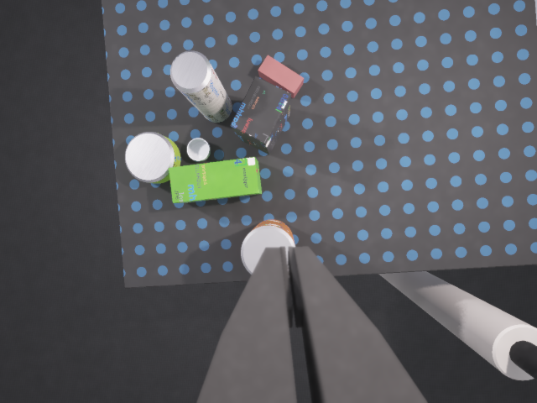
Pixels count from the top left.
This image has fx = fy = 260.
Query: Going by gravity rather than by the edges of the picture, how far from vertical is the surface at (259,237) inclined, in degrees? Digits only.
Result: 90
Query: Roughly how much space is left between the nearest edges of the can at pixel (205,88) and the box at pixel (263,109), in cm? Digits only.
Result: 3.7
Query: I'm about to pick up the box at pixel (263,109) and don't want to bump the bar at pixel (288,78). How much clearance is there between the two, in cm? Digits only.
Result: 2.8
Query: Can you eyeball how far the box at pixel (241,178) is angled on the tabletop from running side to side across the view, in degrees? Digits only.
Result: 7
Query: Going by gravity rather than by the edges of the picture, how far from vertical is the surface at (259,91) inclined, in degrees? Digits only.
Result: 90
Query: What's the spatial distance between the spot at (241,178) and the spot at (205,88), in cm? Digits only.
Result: 13.5
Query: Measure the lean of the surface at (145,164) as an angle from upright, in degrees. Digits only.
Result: 90
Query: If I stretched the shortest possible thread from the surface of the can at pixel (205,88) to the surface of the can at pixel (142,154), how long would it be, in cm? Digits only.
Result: 7.1
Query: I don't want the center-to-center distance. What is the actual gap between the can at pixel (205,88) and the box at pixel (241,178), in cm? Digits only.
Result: 7.5
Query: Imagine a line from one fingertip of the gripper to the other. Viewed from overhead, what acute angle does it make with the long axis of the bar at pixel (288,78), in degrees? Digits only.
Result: 35
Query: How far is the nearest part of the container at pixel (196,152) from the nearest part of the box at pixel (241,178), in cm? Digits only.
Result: 1.2
